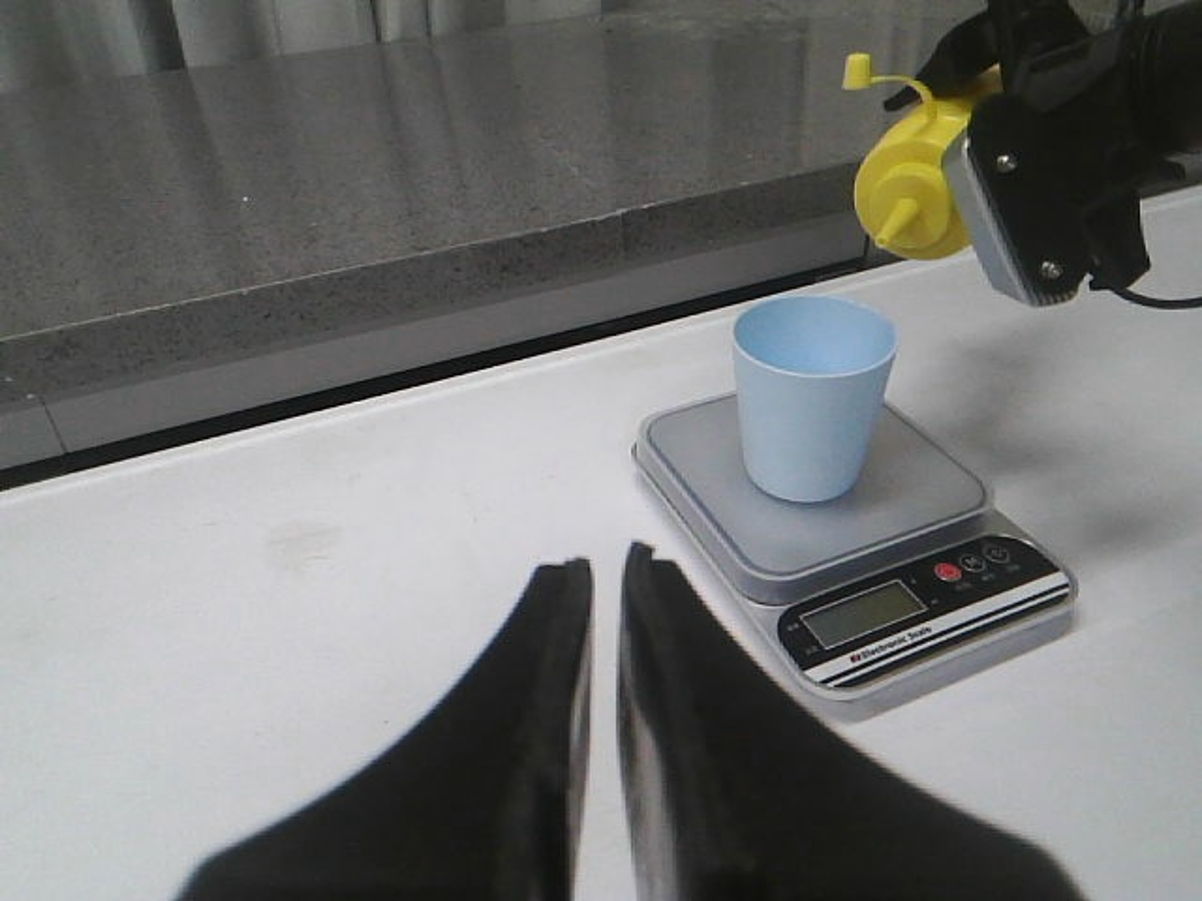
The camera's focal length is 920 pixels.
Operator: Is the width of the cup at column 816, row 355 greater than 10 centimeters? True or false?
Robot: False.
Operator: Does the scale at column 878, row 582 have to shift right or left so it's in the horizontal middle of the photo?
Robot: Left.
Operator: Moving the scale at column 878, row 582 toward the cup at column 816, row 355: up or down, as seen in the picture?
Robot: Up.
